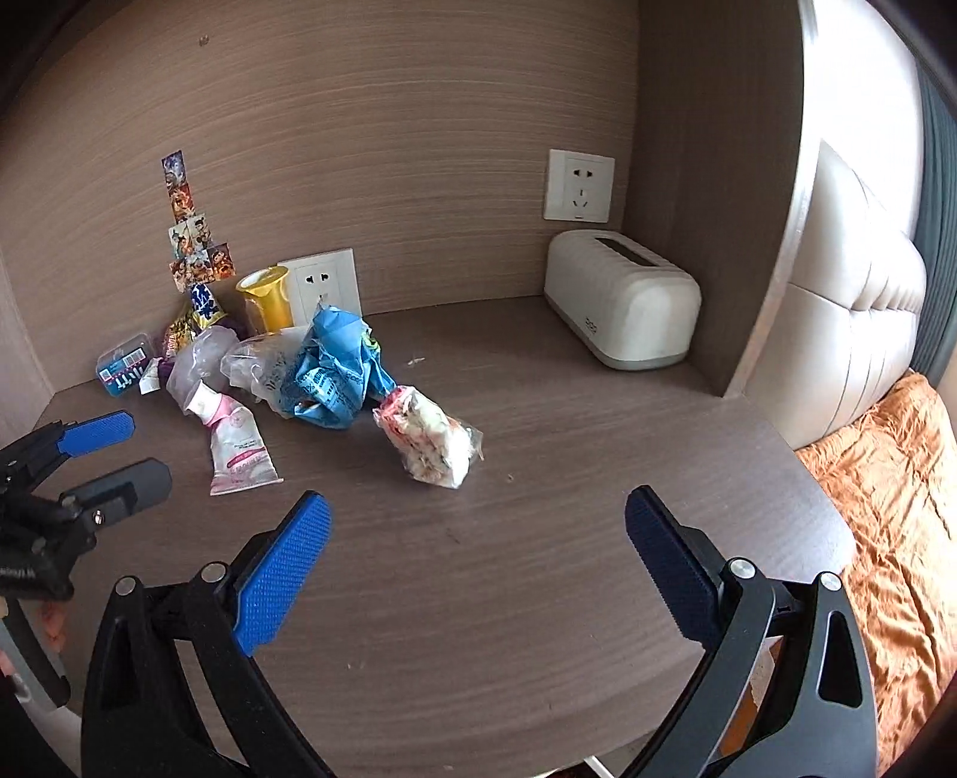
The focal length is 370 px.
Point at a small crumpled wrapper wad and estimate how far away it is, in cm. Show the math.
Position in the image: (428, 440)
Edge pixels: (377, 408), (468, 470)
Size in the image = sqrt((468 - 377)**2 + (470 - 408)**2) = 110 px
Real size ~ 6.7 cm
Distance = focal length * real size / size in the image = 370 * 6.7 / 110 = 22.5 cm
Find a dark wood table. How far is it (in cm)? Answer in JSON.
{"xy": [539, 539], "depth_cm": 20.4}
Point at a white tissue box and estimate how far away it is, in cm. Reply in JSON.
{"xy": [625, 315], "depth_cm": 29.0}
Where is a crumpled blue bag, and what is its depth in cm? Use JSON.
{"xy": [335, 371], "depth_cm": 23.4}
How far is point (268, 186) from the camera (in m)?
0.283
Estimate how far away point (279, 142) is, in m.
0.258
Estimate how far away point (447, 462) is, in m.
0.208
